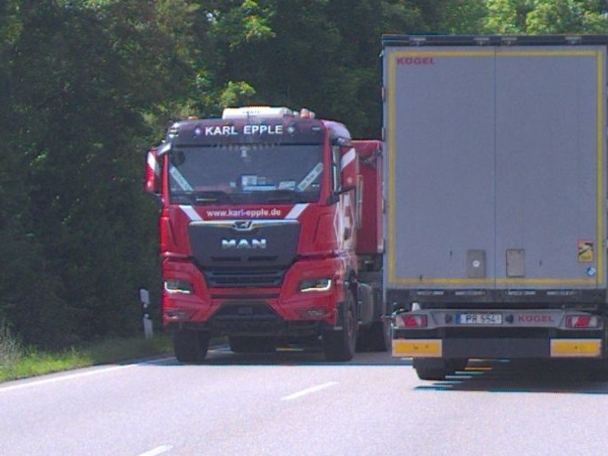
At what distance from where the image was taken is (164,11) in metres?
51.5

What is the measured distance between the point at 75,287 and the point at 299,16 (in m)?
21.5

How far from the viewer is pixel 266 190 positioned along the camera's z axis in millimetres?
43322

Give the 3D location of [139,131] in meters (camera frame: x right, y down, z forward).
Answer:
(-2.78, -1.61, 52.10)

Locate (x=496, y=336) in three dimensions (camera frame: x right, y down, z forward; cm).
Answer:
(219, 122, 3466)

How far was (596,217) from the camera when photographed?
3341 centimetres

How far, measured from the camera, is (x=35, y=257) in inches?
1818

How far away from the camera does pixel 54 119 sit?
46637 millimetres

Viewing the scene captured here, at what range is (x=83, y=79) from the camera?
5224cm

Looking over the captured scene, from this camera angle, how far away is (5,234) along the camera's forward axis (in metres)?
45.3

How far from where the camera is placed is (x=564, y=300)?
33.5 metres

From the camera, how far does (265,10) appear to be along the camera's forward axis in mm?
67980

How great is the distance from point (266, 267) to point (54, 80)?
5.74 m

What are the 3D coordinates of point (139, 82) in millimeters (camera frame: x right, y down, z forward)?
(-2836, -2478, 52947)
